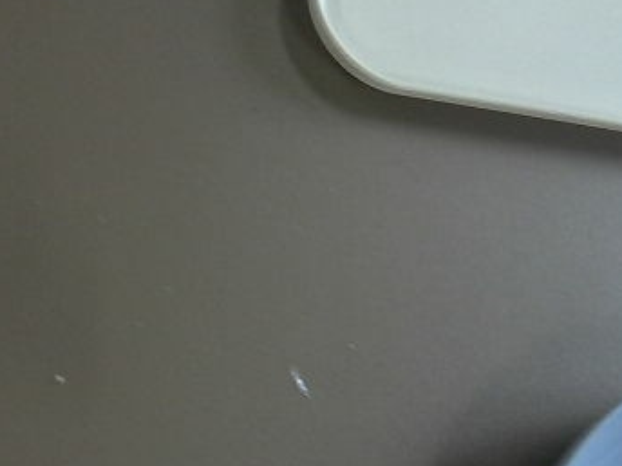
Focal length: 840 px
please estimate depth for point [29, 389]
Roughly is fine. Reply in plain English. The range from the camera to point [29, 389] is 10 inches.
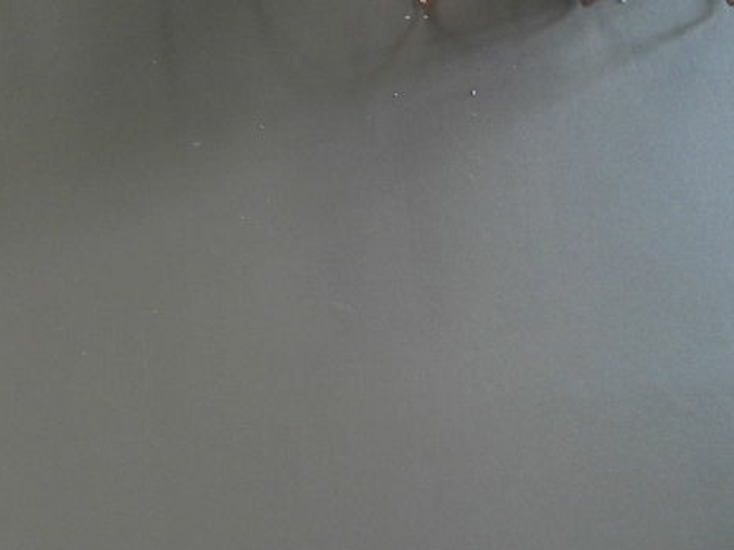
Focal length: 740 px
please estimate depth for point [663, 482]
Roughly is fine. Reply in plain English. The range from the camera to point [663, 482] is 15 inches.
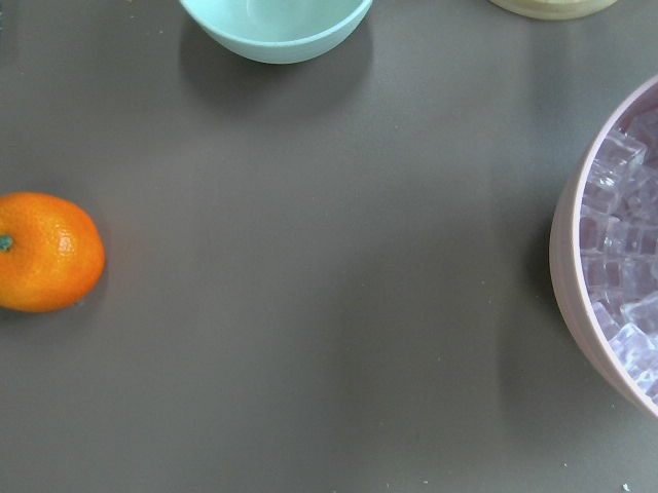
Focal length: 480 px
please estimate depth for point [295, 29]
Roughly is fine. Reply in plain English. The range from the camera to point [295, 29] is 13 inches.
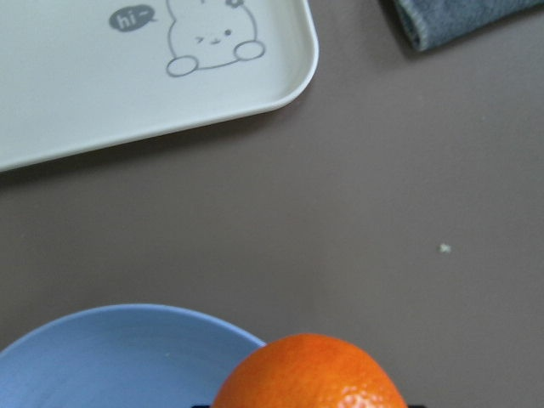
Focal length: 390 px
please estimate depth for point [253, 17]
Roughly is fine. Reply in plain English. The range from the camera to point [253, 17] is 9 inches.
